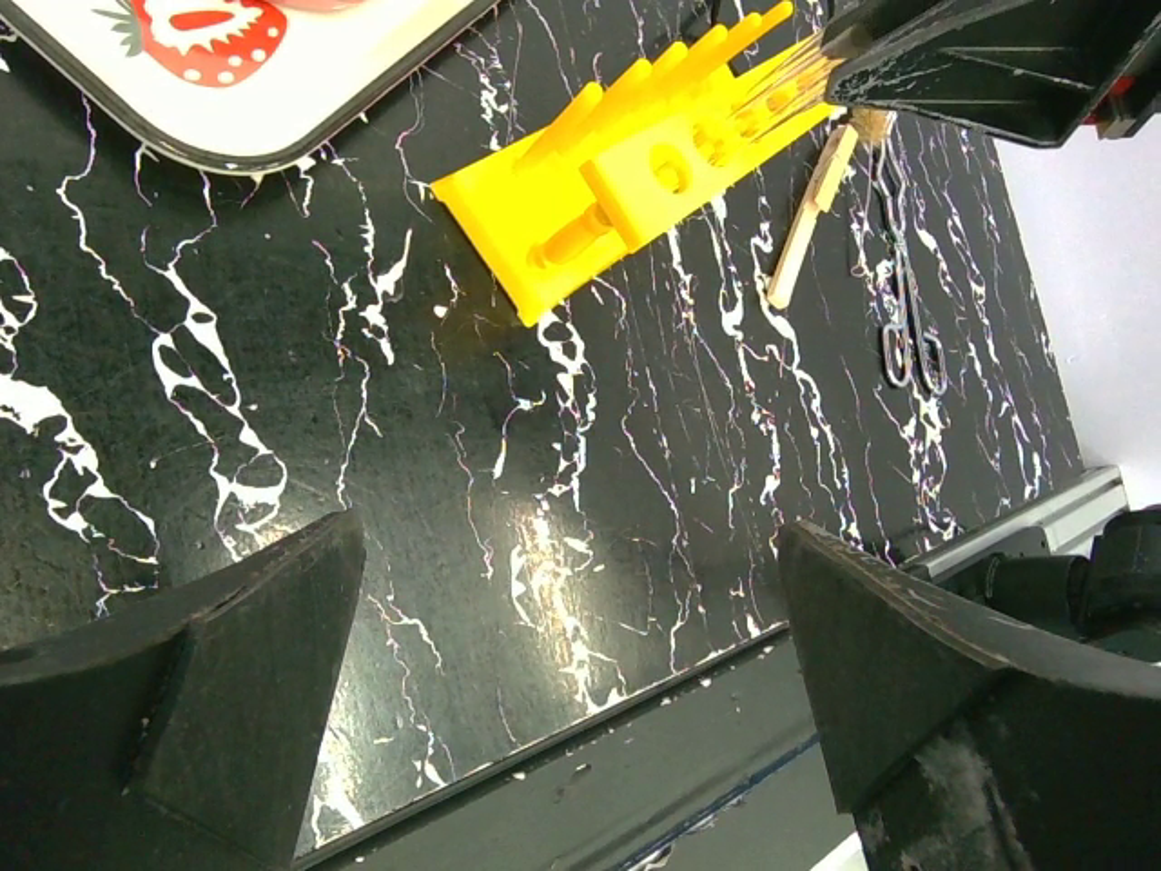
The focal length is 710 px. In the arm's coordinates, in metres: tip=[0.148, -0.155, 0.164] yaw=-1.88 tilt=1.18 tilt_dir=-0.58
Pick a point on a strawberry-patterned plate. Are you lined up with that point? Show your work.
Strawberry-patterned plate: at (231, 86)
Where the gripper would land if lowered vertically: (353, 564)
Error right in the image ≈ -0.067 m
Error up in the image ≈ 0.186 m
Image right, in the arm's axes = (cos(yaw), sin(yaw)) = (cos(-1.88), sin(-1.88)) = (-0.304, -0.953)
Image up, in the arm's axes = (-sin(yaw), cos(yaw)) = (0.953, -0.304)
Move = error right × image right + error up × image up = -0.067 × (-0.304, -0.953) + 0.186 × (0.953, -0.304) = (0.198, 0.007) m
New position = tip + move = (0.148, -0.155) + (0.198, 0.007) = (0.346, -0.148) m
Length of the move = √(0.198² + 0.007²) = 0.198 m
Lined up (within 0.02 m)? 0.198 ≥ 0.02, so no
